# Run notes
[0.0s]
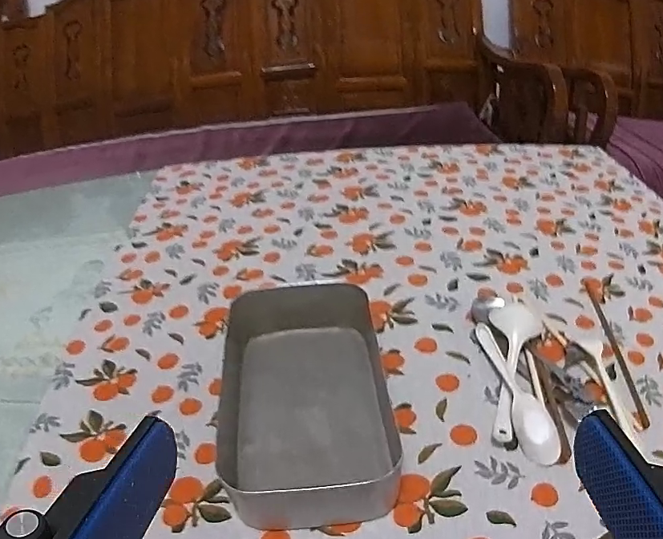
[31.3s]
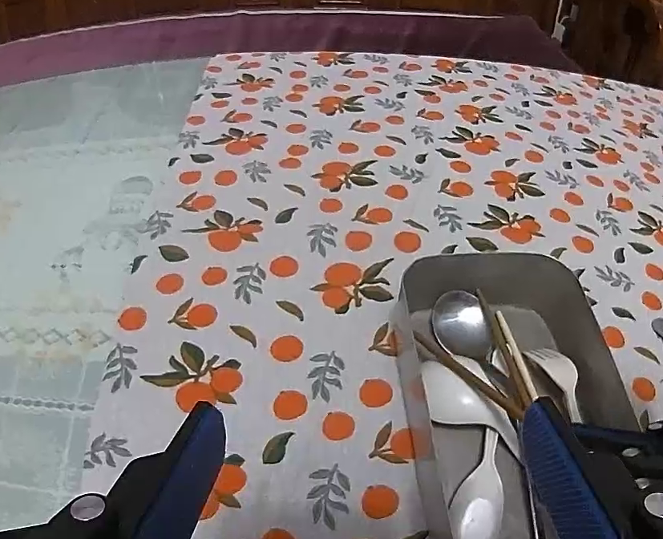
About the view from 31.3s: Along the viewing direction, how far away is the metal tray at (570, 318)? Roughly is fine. Around 31 centimetres
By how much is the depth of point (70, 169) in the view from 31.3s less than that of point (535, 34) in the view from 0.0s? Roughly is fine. 88 centimetres
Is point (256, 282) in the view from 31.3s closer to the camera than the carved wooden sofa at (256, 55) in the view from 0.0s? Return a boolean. True
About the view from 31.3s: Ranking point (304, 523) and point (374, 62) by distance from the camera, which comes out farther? Point (374, 62)
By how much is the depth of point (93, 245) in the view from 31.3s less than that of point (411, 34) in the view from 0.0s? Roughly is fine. 96 centimetres
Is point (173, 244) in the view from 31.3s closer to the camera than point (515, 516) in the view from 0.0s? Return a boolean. False
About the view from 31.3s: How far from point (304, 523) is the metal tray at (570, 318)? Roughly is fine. Around 22 centimetres
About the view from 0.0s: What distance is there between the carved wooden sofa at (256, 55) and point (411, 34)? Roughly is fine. Around 47 centimetres
